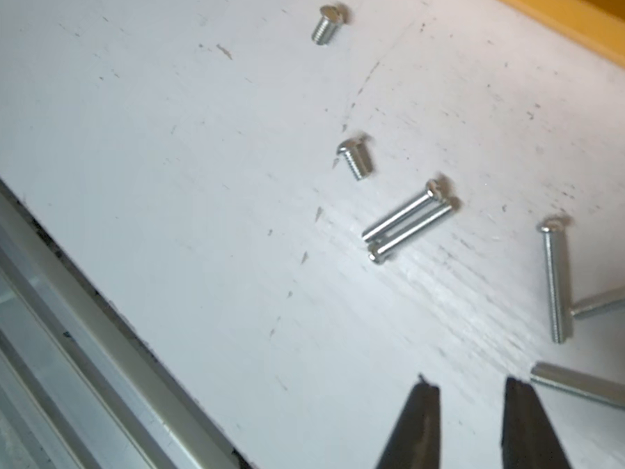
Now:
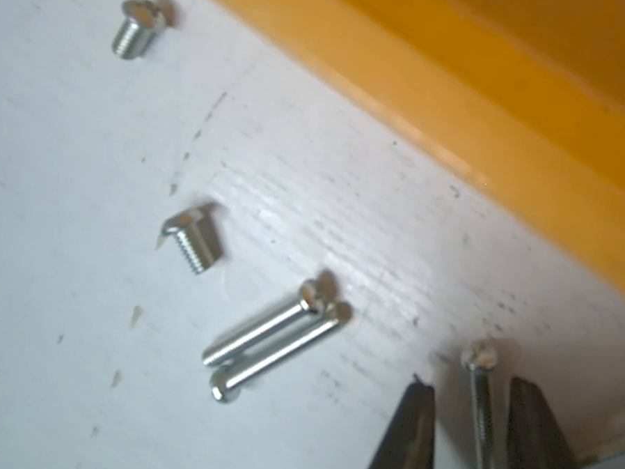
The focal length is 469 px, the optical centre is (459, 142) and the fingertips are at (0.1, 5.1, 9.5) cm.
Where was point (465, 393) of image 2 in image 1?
[539, 252]
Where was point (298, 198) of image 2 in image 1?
[425, 128]
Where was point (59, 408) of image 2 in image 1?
[268, 279]
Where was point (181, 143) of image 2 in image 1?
[350, 97]
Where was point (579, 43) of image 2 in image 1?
[613, 4]
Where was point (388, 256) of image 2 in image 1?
[484, 164]
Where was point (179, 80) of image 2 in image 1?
[349, 57]
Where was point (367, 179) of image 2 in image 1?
[470, 112]
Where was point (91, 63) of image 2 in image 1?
[297, 50]
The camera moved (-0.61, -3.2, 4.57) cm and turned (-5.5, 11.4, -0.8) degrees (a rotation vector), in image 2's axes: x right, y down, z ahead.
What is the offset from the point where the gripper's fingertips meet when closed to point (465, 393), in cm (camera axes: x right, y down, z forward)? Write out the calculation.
Match in image 1: (539, 252)
Lens distortion: small
With the camera's turn undone = (539, 252) rotated by (5.5, -11.4, 0.8) degrees = (443, 205)
Shift in y = 205 - 393 = -188 px
Pixels from centre = 205 - 142 = 63 px
Depth = (focal length × move down - pixels from centre × move ahead) / shift = (469 × (-3.2) - 63 × 4.57) / (-188) = (-1500.8 - 287.91) / (-188) = -1788.71 / (-188) = 9.5 cm
Right of the camera ≈ 0.1 cm
Down from the camera ≈ 4.8 cm
From the fingertips = (right, down, depth) - fingertips = (0.1, 4.8, 9.5) - (0.1, 5.1, 9.5) = (0.0, -0.3, 0.0) cm
Between the fingers? yes
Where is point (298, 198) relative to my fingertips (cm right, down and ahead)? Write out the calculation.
Match in image 1: (425, 128)
Lens distortion: small
With the camera's turn undone = (425, 128) rotated by (5.5, -11.4, 0.8) degrees = (328, 80)
Shift in y = 80 - 198 = -118 px
Pixels from centre = 80 - 142 = -62 px
Depth = (focal length × move down - pixels from centre × move ahead) / shift = (469 × (-3.2) - (-62) × 4.57) / (-118) = (-1500.8 - (-283.34)) / (-118) = -1217.46 / (-118) = 10.3 cm
Right of the camera = (x - centre x) × depth / focal length = (298 - 459) × 10.3 / 469 = -3.5 cm
Down from the camera = (y - centre y) × depth / focal length = (198 - 142) × 10.3 / 469 = 1.2 cm
From the fingertips = (right, down, depth) - fingertips = (-3.5, 1.2, 10.3) - (0.1, 5.1, 9.5) = (-3.6, -3.9, 0.8) cm
Between the fingers? no
